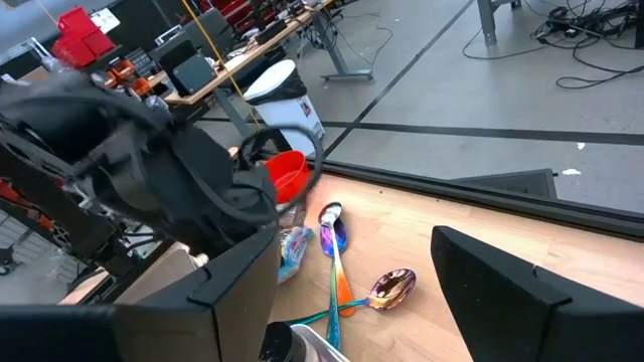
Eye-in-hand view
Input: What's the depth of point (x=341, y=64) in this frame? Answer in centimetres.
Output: 318.7 centimetres from the camera.
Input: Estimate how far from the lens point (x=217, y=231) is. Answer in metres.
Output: Its depth is about 0.280 metres.
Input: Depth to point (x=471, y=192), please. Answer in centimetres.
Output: Around 41.3 centimetres.
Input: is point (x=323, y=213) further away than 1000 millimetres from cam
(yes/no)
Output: no
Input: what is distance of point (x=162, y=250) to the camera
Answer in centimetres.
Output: Roughly 67.8 centimetres from the viewpoint.
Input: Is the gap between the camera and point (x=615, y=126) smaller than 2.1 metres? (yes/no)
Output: yes
